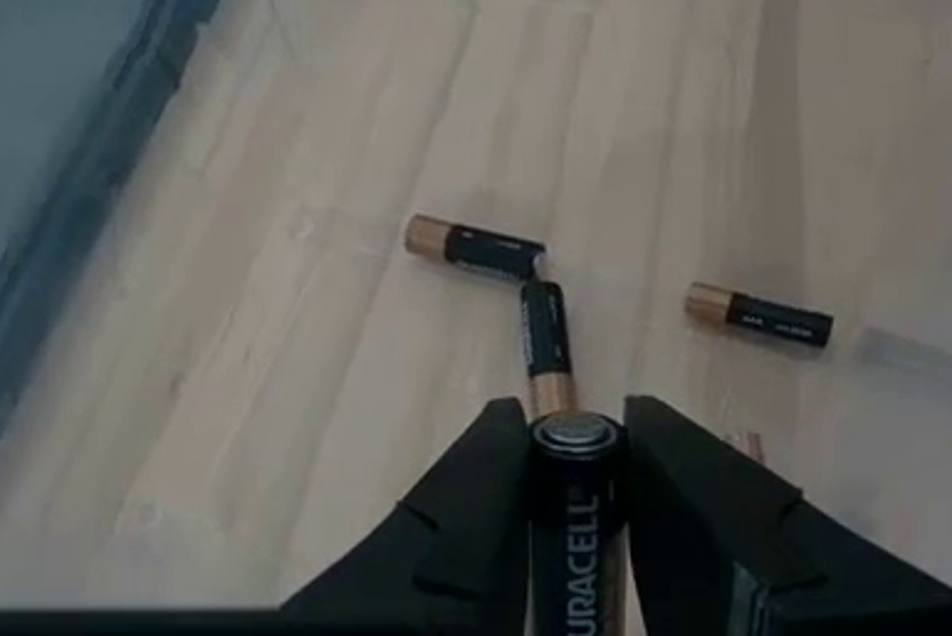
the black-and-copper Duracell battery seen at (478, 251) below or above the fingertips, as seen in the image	Above.
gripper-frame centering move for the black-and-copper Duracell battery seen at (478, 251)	1.4 cm left, 2.2 cm down.
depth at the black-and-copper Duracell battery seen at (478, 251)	27.2 cm.
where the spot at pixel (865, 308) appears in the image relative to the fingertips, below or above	Above.
